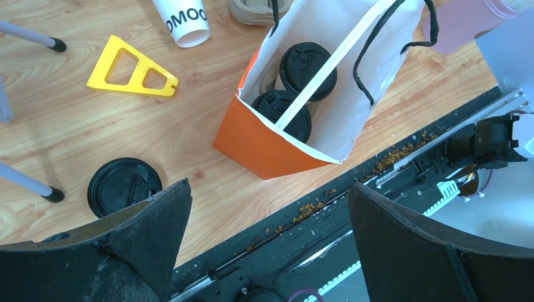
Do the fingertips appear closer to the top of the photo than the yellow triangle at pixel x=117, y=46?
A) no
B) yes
A
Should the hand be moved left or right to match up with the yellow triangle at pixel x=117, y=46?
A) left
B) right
A
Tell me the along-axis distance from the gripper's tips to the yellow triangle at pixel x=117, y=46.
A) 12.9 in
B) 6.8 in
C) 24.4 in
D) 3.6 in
A
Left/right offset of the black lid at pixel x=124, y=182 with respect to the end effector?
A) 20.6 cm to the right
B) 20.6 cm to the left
B
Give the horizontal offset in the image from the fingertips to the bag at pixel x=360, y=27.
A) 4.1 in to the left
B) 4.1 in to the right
B
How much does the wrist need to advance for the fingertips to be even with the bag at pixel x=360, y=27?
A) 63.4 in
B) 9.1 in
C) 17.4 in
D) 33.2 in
B
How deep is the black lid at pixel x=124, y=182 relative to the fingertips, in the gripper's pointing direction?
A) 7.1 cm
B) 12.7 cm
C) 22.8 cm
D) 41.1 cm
B
